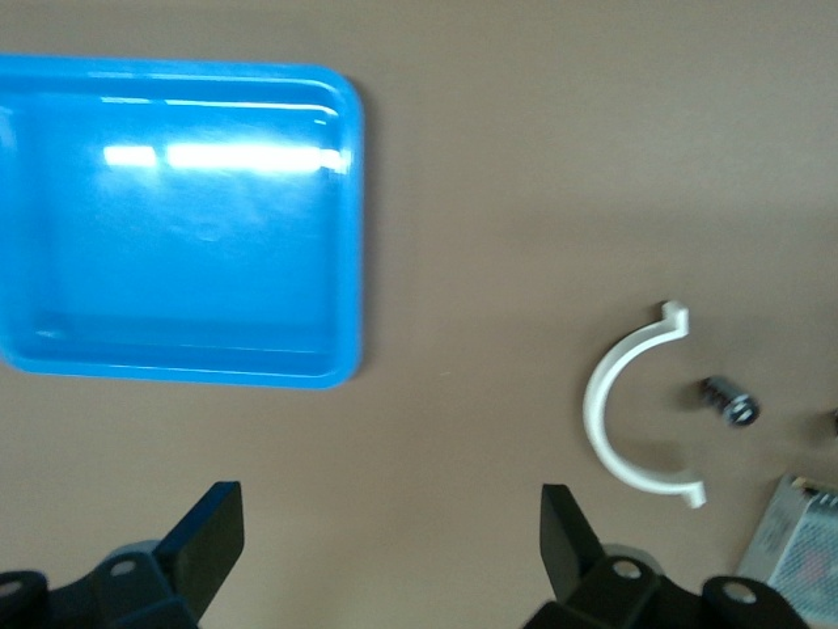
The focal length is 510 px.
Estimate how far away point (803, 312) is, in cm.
44.9
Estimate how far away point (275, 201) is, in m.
0.44
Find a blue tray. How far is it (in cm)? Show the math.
Pixel: (345, 236)
Endpoints: (174, 381), (185, 61)
Apparent size = √((185 − 174)² + (381 − 61)²) = 320 px
Physical size ≈ 26.7 cm
Distance from the camera = focal length × physical size / apparent size = 510 × 26.7 / 320 = 42.6 cm
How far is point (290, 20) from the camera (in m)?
0.40
